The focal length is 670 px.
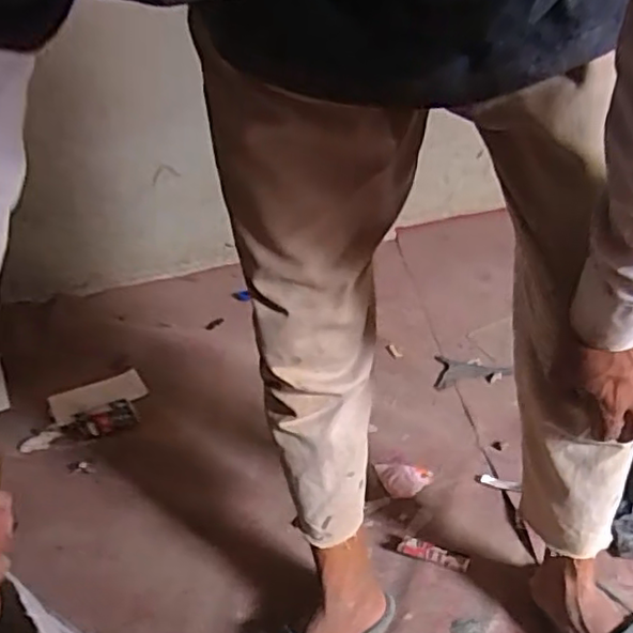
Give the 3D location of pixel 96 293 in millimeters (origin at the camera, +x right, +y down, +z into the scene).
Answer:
(-481, -26, 1642)

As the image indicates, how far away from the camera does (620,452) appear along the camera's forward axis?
664 mm

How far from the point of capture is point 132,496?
4.098ft

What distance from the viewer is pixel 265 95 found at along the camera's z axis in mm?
570

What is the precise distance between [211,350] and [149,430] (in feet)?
0.814

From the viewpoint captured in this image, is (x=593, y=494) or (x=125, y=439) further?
(x=125, y=439)

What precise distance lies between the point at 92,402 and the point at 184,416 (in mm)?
184

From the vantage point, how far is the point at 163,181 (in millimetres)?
1653

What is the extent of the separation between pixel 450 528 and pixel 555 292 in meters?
0.568

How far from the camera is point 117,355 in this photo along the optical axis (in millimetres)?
1566

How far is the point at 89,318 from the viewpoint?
5.241ft

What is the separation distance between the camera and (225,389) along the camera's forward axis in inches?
58.08

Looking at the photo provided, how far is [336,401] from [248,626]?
0.409m

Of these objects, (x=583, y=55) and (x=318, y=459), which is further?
(x=318, y=459)

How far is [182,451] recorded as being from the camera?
1.339m

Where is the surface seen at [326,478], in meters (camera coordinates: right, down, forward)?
(0.012, 0.193, 0.772)

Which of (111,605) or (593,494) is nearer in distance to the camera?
(593,494)

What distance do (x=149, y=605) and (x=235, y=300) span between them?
76.8 centimetres

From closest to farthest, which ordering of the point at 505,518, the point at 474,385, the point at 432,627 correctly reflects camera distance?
the point at 432,627 → the point at 505,518 → the point at 474,385

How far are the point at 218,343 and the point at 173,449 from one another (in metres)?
0.300

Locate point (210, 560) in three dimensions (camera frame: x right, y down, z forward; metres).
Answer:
(-0.173, 0.400, 1.060)

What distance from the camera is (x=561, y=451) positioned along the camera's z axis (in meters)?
0.679

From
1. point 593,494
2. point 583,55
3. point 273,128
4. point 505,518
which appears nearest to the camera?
point 583,55
